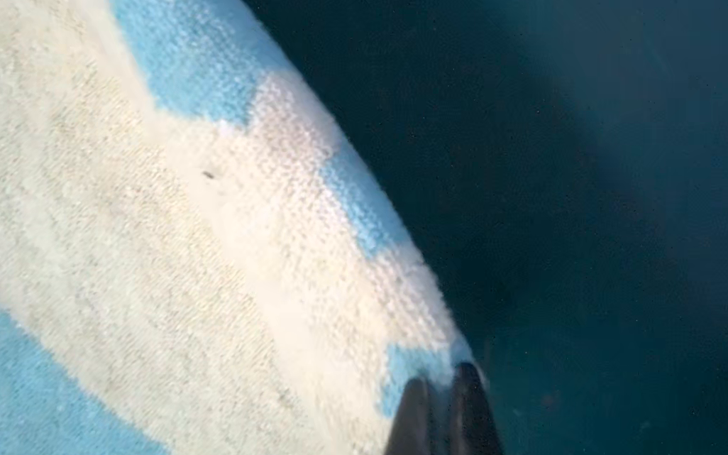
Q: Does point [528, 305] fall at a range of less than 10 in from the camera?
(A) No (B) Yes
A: (B) Yes
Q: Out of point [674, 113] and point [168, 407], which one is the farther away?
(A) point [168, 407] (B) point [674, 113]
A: (A) point [168, 407]
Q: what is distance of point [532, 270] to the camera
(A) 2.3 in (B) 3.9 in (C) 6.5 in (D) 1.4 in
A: (C) 6.5 in
